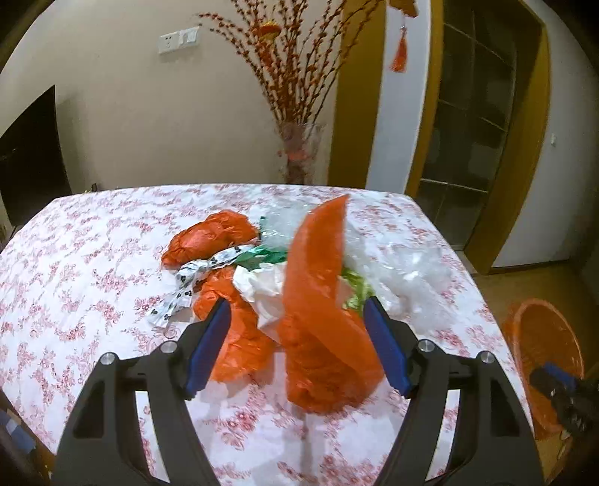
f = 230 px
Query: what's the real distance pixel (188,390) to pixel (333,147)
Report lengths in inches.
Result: 34.2 in
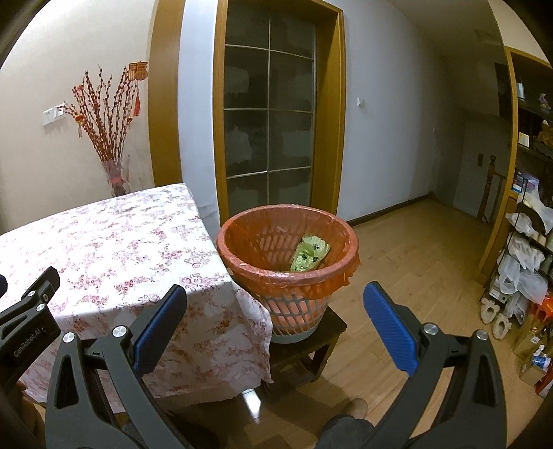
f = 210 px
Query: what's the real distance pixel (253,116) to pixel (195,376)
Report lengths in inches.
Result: 61.1 in
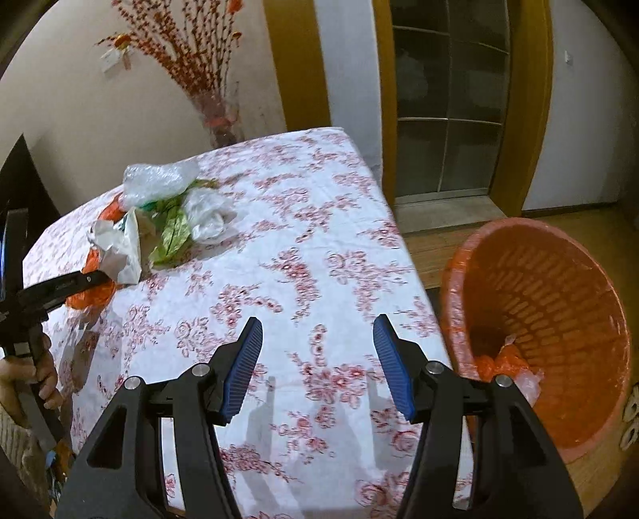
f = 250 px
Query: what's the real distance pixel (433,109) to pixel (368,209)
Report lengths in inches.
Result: 47.1 in
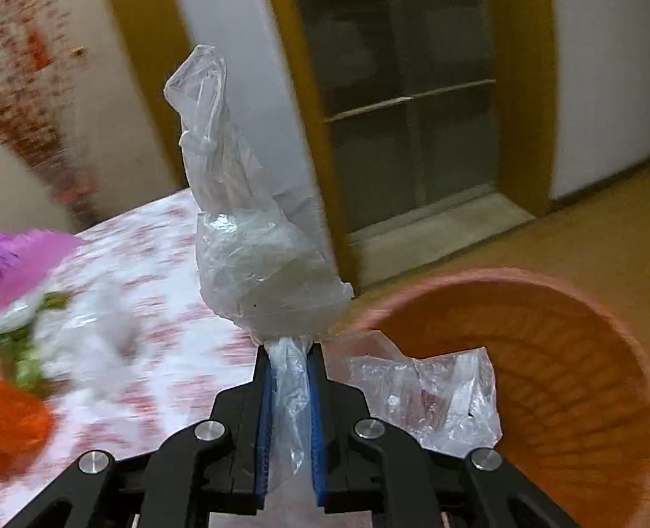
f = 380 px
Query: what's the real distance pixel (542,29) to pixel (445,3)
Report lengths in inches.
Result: 14.9 in
